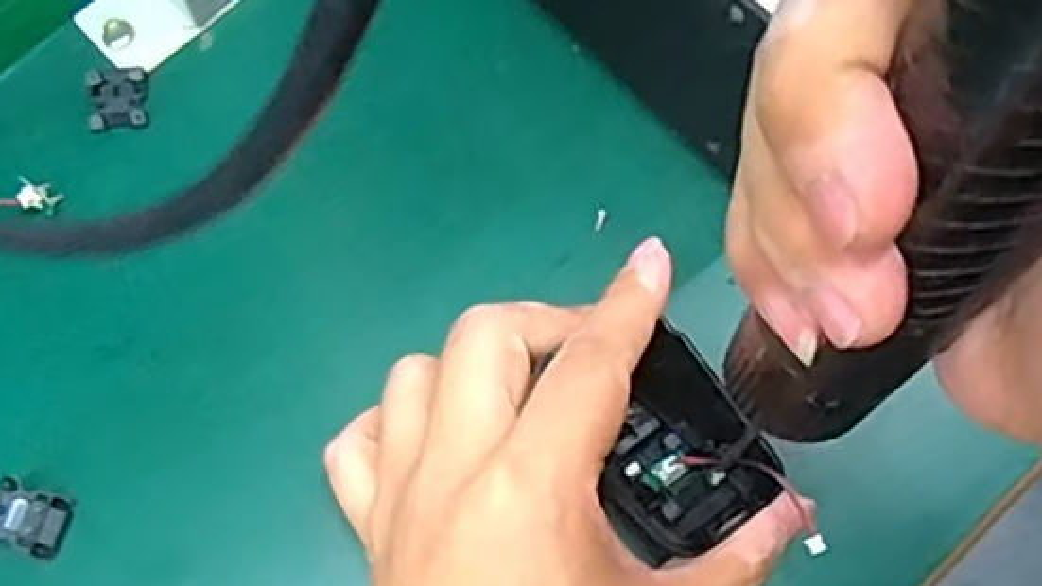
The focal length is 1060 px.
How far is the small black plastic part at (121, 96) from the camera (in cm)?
38.7
